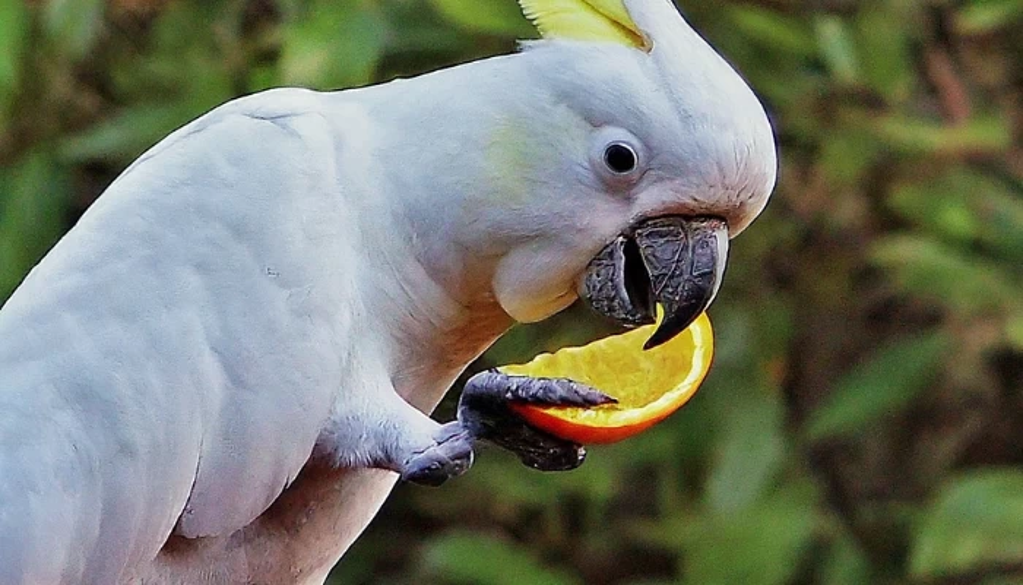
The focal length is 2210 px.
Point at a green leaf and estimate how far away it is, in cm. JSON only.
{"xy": [879, 386], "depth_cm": 103.3}
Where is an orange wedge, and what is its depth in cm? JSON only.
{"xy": [621, 382], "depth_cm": 63.9}
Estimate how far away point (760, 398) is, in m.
1.034
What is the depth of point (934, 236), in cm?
103.3
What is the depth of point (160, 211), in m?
0.597
